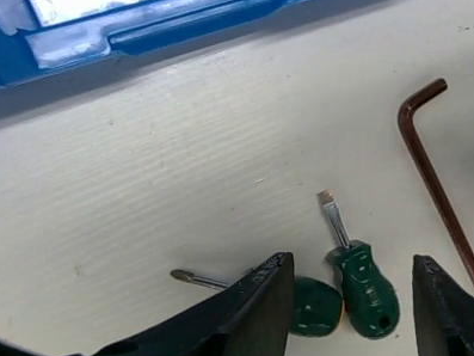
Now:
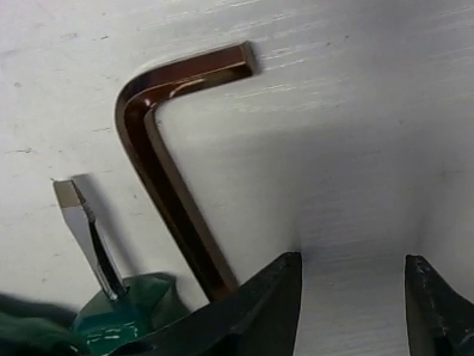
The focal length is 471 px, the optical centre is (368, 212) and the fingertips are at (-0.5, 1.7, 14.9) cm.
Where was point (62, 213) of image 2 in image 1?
[321, 208]
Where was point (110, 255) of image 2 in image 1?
[343, 227]
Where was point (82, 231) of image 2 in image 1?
[328, 217]
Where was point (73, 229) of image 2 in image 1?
[325, 217]
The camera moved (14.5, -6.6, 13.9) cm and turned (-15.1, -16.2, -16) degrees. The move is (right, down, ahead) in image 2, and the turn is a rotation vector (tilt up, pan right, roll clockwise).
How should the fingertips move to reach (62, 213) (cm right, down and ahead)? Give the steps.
Match in image 1: (321, 208)
Lens distortion: small
Corrected for the turn = (321, 208) rotated by (15.1, 16.2, 16) degrees = (476, 86)
Shift in x = 476 − 62 = 414 px
Pixels from centre = 476 − 368 = 108 px
Depth = (focal length × move right − pixels from centre × move ahead) ÷ shift = (471 × 14.5 − 108 × 13.9) ÷ 414 = (6829.5 − 1501.2) ÷ 414 = 5328.3 ÷ 414 = 12.9 cm
Right of the camera = (x − centre x) × depth ÷ focal length = (62 − 368) × 12.9 ÷ 471 = -8.4 cm
Down from the camera = (y − centre y) × depth ÷ focal length = (213 − 212) × 12.9 ÷ 471 = 0.0 cm
Offset = (right, down, depth) − fingertips = (-8.4, 0.0, 12.9) − (-0.5, 1.7, 14.9) = (-7.9, -1.7, -2.0) cm
Is that point where the fingertips would close? no
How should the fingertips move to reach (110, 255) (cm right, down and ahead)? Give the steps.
Match in image 1: (343, 227)
Lens distortion: small
Corrected for the turn = (343, 227) rotated by (15.1, 16.2, 16) degrees = (493, 112)
Shift in x = 493 − 110 = 383 px
Pixels from centre = 493 − 368 = 125 px
Depth = (focal length × move right − pixels from centre × move ahead) ÷ shift = (471 × 14.5 − 125 × 13.9) ÷ 383 = (6829.5 − 1737.5) ÷ 383 = 5092 ÷ 383 = 13.3 cm
Right of the camera = (x − centre x) × depth ÷ focal length = (110 − 368) × 13.3 ÷ 471 = -7.3 cm
Down from the camera = (y − centre y) × depth ÷ focal length = (255 − 212) × 13.3 ÷ 471 = 1.2 cm
Offset = (right, down, depth) − fingertips = (-7.3, 1.2, 13.3) − (-0.5, 1.7, 14.9) = (-6.8, -0.5, -1.6) cm
Is that point where the fingertips would close? no
